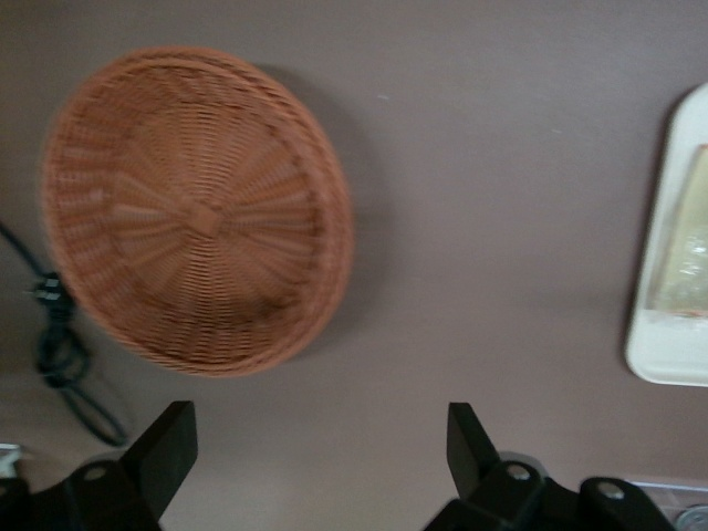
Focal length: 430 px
Operator: Give the pixel coordinates of any tray.
Robot: (665, 332)
Operator: Find the distance between the basket seen at (194, 210) and the camera.
Robot: It's 416 millimeters away.
